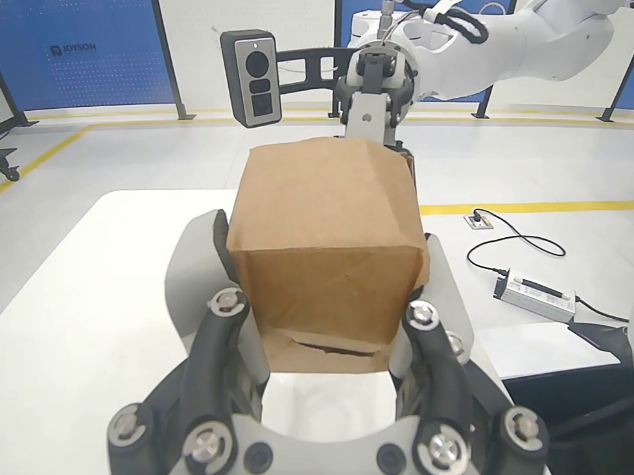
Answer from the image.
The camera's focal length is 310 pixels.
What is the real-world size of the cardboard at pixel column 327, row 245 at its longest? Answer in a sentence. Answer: At its longest, the cardboard at pixel column 327, row 245 measures roughly 0.098 meters.
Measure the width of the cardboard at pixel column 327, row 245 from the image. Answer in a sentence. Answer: Side to side, the width of the cardboard at pixel column 327, row 245 is about 0.062 meters.
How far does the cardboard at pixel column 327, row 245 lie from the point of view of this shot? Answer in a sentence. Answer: As far as I can tell, the cardboard at pixel column 327, row 245 is 0.096 meters from the camera.
